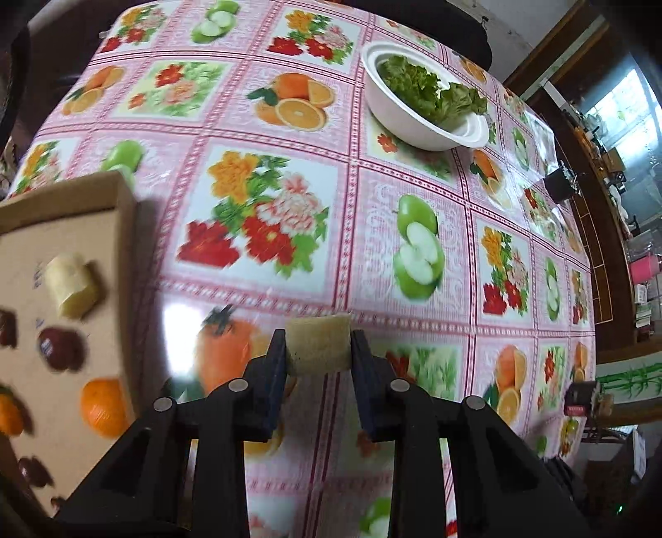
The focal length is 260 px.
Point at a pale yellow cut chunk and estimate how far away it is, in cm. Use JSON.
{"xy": [318, 342], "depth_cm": 10.5}
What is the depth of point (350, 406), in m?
0.15
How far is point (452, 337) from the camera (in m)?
0.18
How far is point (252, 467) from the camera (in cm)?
12.1
